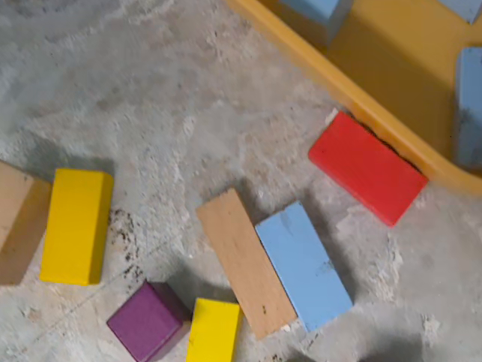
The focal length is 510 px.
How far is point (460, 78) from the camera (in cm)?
27.1
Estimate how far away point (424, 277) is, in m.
0.279
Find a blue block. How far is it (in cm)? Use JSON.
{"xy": [296, 252], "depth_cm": 26.9}
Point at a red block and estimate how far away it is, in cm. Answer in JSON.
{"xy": [351, 155], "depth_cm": 27.4}
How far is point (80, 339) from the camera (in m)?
0.287
